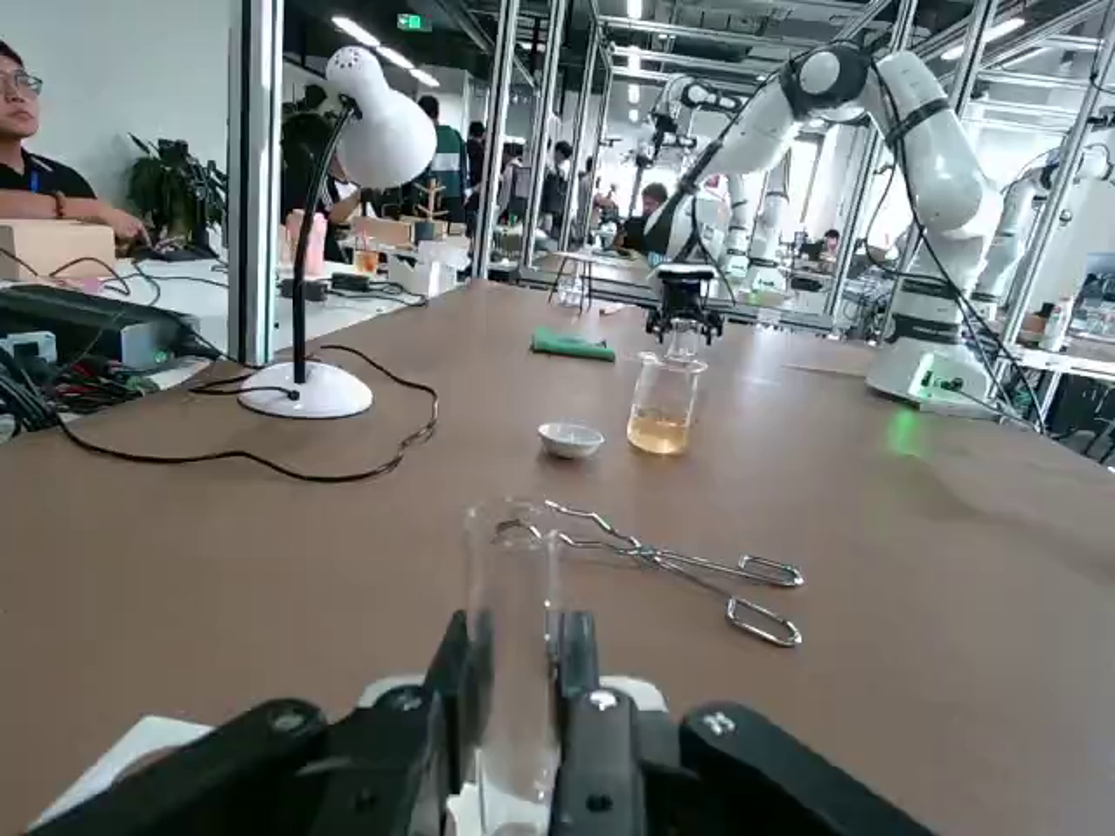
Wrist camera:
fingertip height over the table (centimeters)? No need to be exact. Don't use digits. Fourteen centimetres
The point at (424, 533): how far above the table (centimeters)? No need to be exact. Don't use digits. Zero centimetres
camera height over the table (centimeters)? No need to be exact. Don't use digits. Twenty-four centimetres
